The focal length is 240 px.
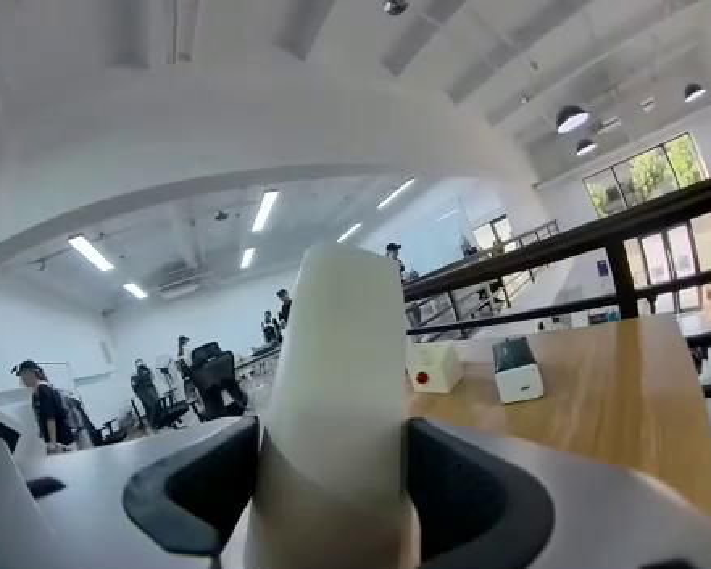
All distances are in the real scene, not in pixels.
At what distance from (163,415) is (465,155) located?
5934mm

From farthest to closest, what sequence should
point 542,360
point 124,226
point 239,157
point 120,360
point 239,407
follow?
point 120,360, point 124,226, point 239,407, point 239,157, point 542,360

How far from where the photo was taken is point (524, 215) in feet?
14.111

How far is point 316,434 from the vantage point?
0.259 feet

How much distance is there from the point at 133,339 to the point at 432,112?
24.145ft

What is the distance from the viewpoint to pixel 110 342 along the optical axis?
3.917m

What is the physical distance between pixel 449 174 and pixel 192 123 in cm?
308.7

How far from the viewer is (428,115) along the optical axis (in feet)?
10.137

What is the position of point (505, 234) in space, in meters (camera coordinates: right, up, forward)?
(2.900, 0.989, 4.384)

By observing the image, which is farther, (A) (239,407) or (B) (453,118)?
(B) (453,118)

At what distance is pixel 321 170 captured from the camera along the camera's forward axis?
1963 millimetres

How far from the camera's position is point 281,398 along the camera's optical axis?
0.087m

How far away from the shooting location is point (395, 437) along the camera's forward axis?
0.281 ft

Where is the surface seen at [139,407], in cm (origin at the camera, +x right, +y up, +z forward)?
(-498.0, -280.2, 396.0)

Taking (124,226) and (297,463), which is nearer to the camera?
(297,463)

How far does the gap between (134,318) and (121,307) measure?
1.438 ft

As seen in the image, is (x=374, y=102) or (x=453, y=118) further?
(x=453, y=118)

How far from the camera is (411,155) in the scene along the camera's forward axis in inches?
103.08

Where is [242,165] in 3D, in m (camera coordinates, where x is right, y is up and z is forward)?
(-0.778, 0.860, 1.534)

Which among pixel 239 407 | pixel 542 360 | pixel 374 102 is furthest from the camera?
pixel 374 102

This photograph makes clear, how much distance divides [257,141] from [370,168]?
1083mm

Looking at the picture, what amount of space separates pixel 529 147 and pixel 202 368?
290.50 inches

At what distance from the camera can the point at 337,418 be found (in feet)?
0.274
